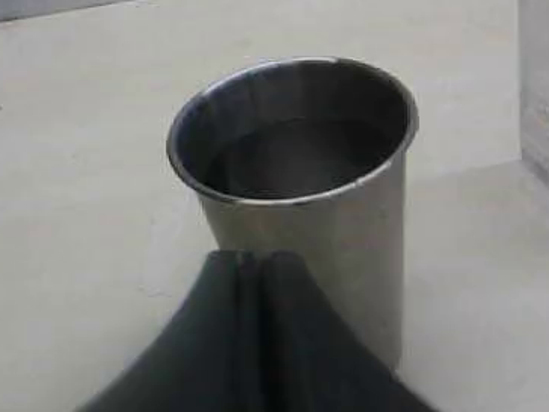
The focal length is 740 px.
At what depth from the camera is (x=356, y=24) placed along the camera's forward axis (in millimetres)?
566

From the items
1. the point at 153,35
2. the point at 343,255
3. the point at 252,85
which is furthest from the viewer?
the point at 153,35

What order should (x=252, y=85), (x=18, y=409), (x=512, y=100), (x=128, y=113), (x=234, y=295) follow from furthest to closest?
(x=128, y=113)
(x=512, y=100)
(x=18, y=409)
(x=252, y=85)
(x=234, y=295)

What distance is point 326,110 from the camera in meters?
0.301

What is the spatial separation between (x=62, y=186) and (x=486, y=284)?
0.867 ft

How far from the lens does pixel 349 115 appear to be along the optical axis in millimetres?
296

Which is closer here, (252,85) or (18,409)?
(252,85)

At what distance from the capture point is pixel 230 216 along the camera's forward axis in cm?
23.9

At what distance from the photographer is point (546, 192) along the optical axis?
371 millimetres

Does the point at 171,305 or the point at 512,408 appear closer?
the point at 512,408

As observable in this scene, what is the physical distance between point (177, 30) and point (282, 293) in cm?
54.2

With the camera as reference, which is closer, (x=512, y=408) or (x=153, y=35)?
(x=512, y=408)

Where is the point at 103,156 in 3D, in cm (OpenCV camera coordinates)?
(-11.3, -3.3, 48.7)

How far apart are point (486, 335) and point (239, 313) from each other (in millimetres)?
259

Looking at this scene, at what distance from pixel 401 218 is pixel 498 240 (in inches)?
4.63

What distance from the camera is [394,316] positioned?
304mm

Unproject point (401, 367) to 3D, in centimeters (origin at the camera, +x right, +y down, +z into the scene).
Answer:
(5.4, 6.8, 32.5)

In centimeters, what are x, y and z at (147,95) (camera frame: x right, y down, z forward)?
(-9.3, -8.1, 53.7)

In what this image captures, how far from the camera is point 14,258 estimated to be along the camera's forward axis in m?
0.423

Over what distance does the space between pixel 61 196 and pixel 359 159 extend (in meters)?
0.230

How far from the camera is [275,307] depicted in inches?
3.78

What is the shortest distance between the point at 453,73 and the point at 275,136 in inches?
8.88

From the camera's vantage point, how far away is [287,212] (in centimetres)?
23.1
